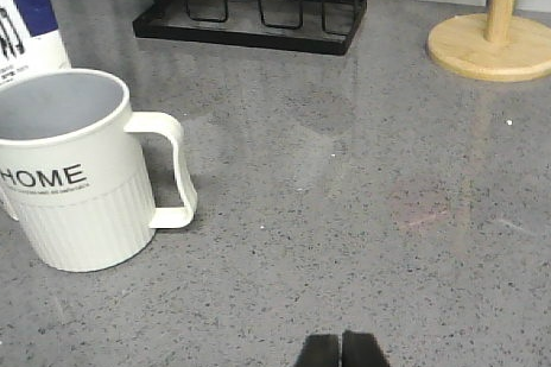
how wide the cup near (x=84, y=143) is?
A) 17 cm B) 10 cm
B

